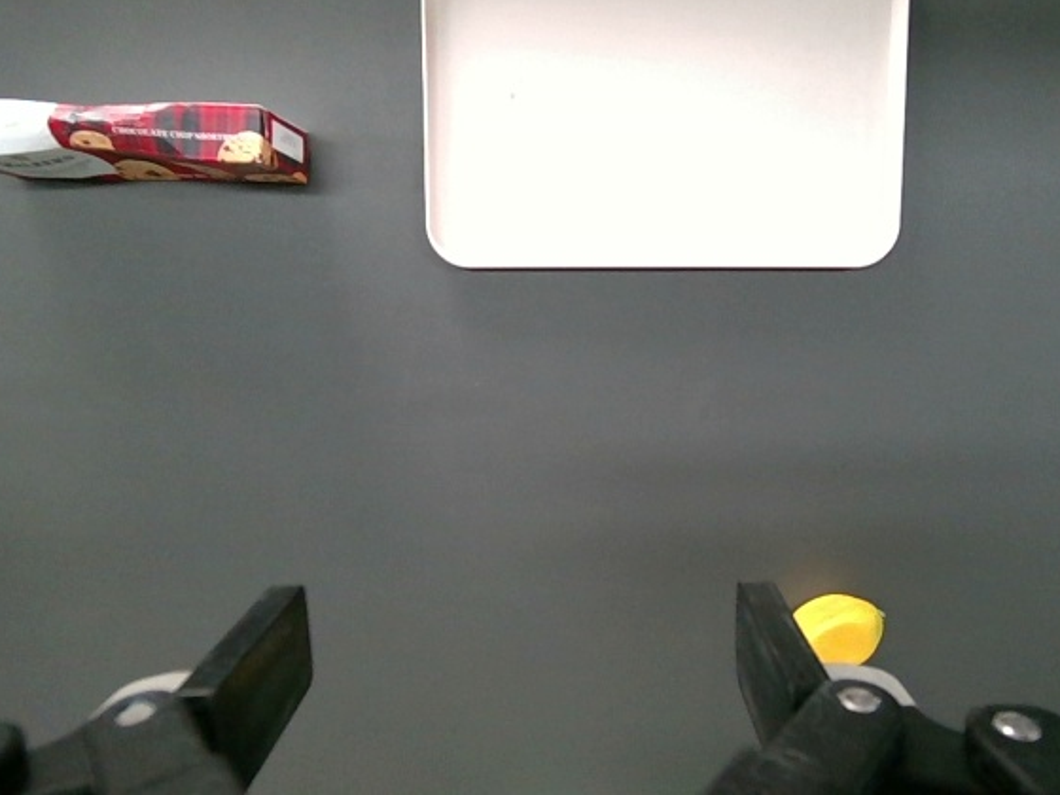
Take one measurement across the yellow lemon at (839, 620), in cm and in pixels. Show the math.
Actual size: about 5.6 cm
Opposite edges: (836, 664), (841, 594)
Size in pixels = sqrt((841 - 836)^2 + (664 - 594)^2) = 70 px
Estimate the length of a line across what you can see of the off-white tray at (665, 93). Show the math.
Actual size: about 37.3 cm
Opposite edges: (423, 94), (905, 94)
Size in pixels = 905 - 423 = 482 px
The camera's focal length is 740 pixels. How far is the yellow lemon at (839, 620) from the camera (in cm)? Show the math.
Distance from the camera = focal length * actual size / size in pixels = 740 * 5.6 / 70 = 59.2 cm
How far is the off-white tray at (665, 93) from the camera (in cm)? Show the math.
Distance from the camera = focal length * actual size / size in pixels = 740 * 37.3 / 482 = 57.3 cm
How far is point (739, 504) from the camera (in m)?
0.605
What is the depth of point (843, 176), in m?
0.574
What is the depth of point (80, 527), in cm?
61.1
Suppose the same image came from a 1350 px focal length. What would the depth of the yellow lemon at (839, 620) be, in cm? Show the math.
Distance from the camera = focal length * actual size / size in pixels = 1350 * 5.6 / 70 = 108.0 cm
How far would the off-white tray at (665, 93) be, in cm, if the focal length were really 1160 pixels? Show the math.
Distance from the camera = focal length * actual size / size in pixels = 1160 * 37.3 / 482 = 89.8 cm
